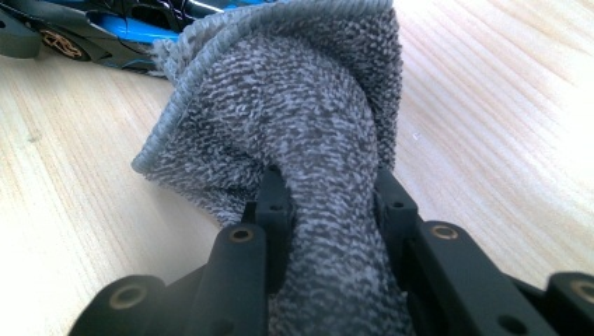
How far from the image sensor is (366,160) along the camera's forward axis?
3.19 inches

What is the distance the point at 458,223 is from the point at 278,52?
0.09 metres

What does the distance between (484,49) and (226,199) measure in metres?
0.14

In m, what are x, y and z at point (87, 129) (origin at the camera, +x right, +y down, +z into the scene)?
(-0.090, -0.016, 0.130)

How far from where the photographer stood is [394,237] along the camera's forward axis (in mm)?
72

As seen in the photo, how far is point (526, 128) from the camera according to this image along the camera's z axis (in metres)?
0.13

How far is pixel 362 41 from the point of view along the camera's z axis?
0.266ft

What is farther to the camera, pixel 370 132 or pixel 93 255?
pixel 93 255

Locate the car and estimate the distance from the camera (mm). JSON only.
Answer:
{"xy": [105, 27], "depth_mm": 118}

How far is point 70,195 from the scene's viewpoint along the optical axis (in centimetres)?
11.9

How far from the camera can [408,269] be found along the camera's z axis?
69 millimetres

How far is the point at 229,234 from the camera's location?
68 millimetres

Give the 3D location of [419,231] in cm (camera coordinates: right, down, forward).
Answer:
(2.8, 1.5, 6.9)

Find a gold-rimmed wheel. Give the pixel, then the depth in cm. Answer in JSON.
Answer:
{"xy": [56, 41], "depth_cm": 13.2}

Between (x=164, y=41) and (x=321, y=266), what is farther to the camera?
(x=164, y=41)

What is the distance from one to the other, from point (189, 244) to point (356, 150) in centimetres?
7.2

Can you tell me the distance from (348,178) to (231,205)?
0.04 metres

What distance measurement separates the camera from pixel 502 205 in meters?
0.12

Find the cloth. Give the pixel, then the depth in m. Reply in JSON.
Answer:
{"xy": [301, 119], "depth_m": 0.081}

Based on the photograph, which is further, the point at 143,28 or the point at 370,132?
the point at 143,28
